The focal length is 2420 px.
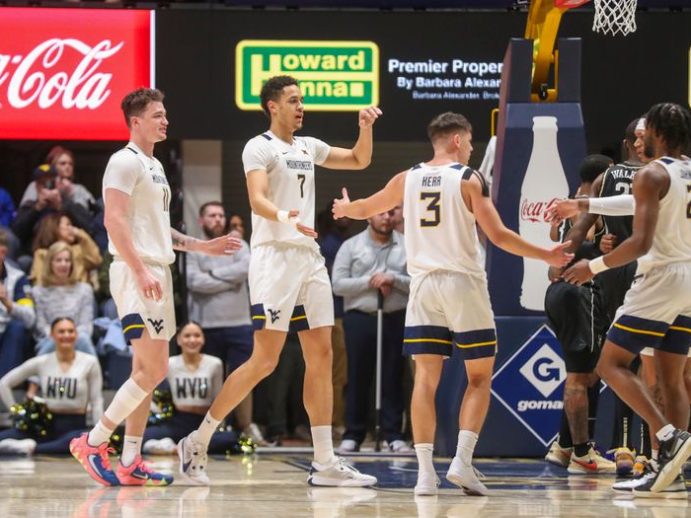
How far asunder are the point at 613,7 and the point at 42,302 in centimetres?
571

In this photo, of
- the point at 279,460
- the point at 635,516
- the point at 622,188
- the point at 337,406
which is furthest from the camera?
the point at 337,406

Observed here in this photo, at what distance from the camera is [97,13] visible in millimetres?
23626

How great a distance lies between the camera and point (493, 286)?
59.9ft

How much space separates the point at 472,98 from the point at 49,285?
4.90m

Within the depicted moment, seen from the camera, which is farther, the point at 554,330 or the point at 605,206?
the point at 554,330

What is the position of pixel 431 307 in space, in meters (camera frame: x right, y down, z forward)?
(0.48, 0.27, 13.43)

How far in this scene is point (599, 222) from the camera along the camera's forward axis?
1627 centimetres

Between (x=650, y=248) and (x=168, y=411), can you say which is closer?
(x=650, y=248)

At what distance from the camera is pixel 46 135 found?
77.7ft

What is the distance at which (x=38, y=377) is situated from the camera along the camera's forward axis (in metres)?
20.4

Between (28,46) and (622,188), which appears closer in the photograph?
(622,188)

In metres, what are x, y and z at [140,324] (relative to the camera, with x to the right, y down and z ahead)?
(-1.17, 0.37, 13.86)

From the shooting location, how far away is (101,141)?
27659 millimetres

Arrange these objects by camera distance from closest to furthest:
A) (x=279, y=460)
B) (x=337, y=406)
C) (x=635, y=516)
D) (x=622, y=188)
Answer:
(x=635, y=516)
(x=622, y=188)
(x=279, y=460)
(x=337, y=406)

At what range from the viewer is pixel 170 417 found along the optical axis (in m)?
20.1

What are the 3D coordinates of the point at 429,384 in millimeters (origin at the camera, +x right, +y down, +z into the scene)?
(465, 690, 13310)

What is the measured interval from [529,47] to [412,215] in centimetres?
479

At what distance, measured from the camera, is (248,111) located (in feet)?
77.1

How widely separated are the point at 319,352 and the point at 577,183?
450 cm

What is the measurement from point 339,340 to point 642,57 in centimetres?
429

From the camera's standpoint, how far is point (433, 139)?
1379cm

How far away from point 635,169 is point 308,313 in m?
2.60
